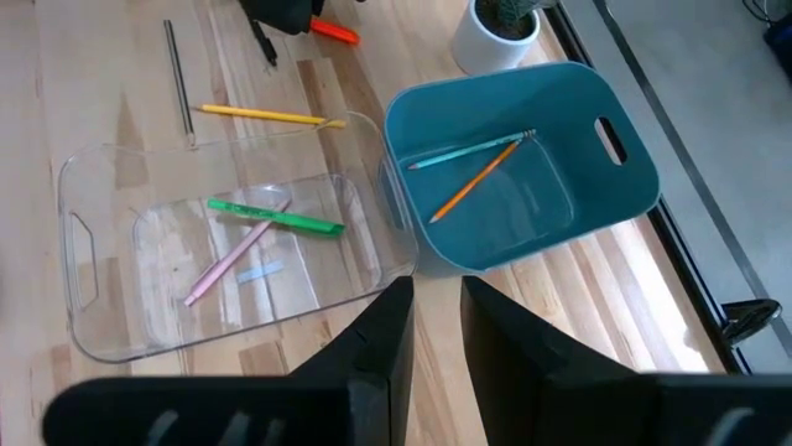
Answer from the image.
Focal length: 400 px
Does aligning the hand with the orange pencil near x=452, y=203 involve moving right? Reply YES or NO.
YES.
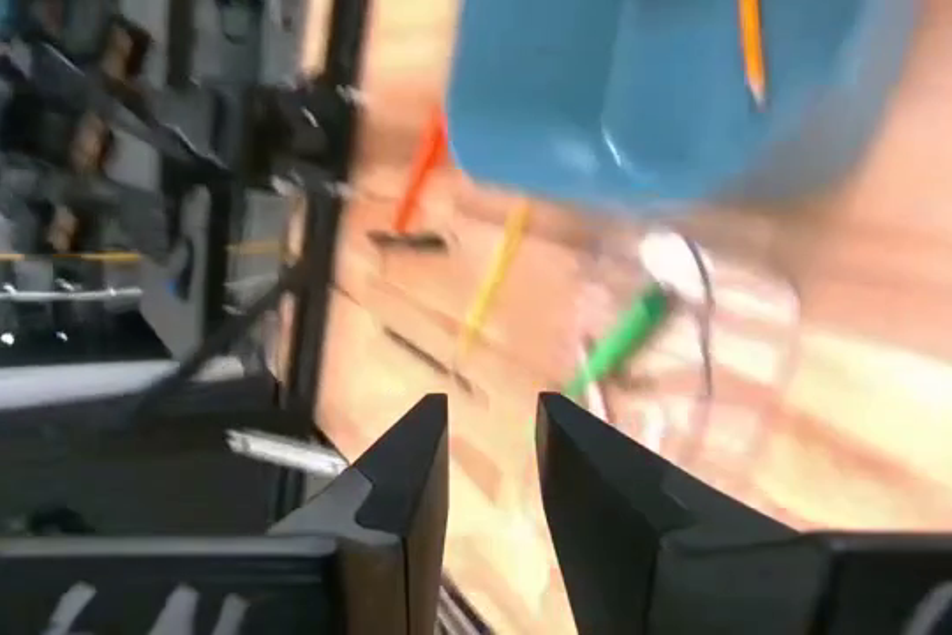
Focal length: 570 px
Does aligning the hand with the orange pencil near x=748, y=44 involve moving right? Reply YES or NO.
YES.
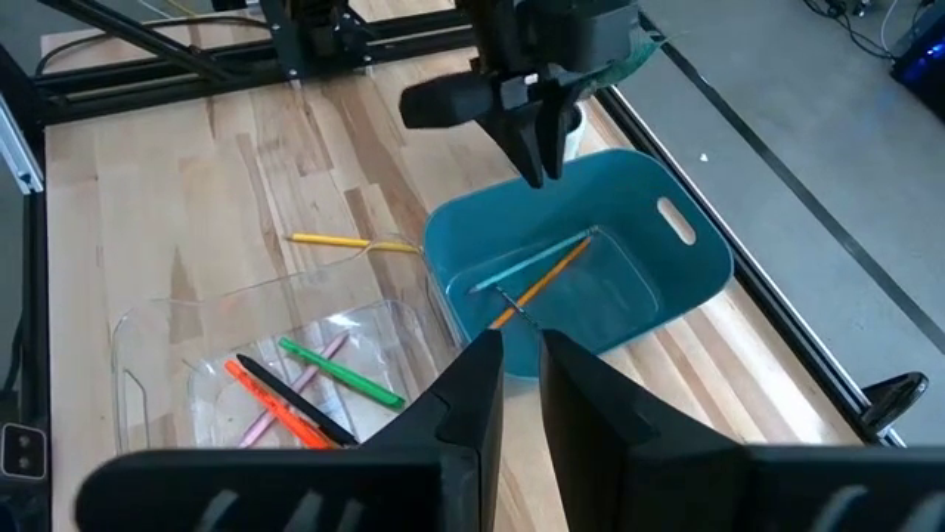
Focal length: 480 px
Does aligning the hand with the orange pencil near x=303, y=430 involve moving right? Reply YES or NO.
NO.
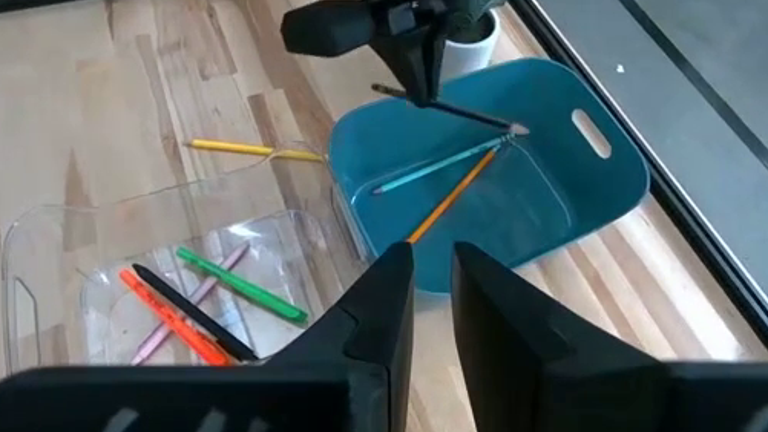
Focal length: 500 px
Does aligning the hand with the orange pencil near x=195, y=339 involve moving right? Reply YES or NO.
NO.
